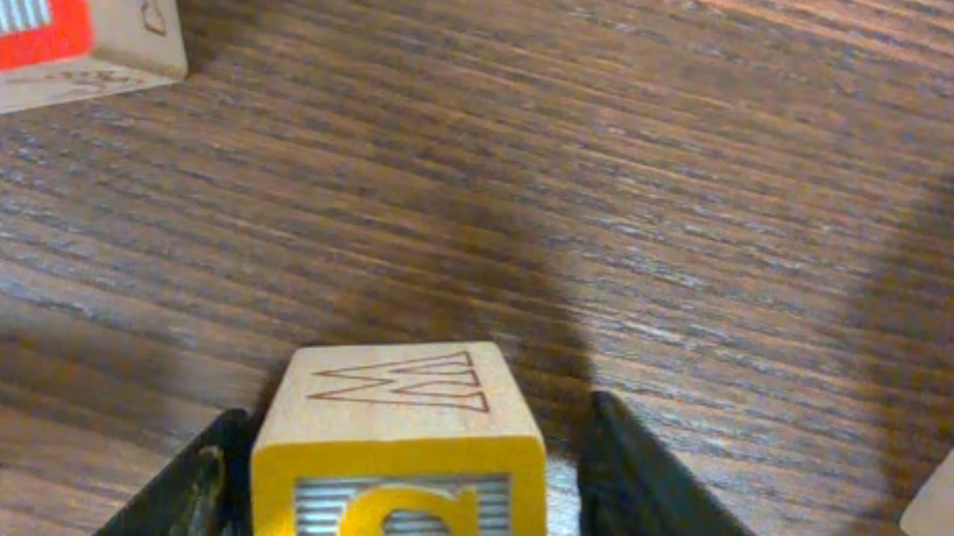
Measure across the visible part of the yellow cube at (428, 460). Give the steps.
Physical span ~ 3.1 cm
Opposite edges: (253, 460), (545, 460)
Span in the image = 545 - 253 = 292 px
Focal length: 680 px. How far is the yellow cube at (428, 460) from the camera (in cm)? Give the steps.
Depth = focal length * physical span / span in the image = 680 * 3.1 / 292 = 7.2 cm
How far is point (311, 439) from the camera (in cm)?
7.1
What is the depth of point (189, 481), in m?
0.070
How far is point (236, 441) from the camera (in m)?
0.085
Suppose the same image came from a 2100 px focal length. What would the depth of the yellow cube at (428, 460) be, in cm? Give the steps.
Depth = focal length * physical span / span in the image = 2100 * 3.1 / 292 = 22.3 cm
